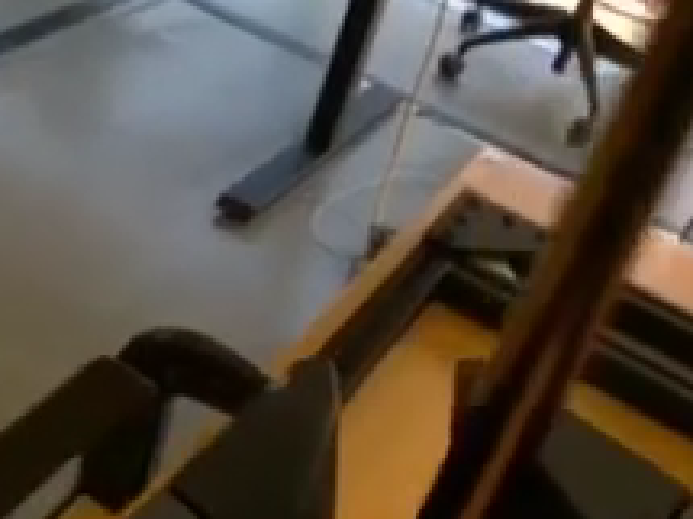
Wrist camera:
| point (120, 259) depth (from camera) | 72.0 inches |
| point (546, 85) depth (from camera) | 112.7 inches |
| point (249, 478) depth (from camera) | 3.0 inches |
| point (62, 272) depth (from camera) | 69.4 inches |
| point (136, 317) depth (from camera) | 68.1 inches |
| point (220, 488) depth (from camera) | 2.9 inches |
